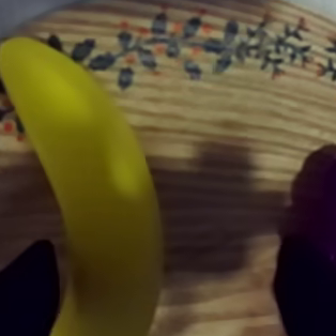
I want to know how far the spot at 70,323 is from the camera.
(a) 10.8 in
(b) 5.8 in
b
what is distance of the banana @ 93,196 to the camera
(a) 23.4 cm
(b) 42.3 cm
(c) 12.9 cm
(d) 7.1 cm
c
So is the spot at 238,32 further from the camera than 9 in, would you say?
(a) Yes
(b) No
b
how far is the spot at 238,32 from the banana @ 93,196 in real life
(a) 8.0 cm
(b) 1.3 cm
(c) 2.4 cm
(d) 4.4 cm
a
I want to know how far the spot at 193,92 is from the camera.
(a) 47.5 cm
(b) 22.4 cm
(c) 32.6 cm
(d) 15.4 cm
d
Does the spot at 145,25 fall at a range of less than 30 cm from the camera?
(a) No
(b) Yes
b
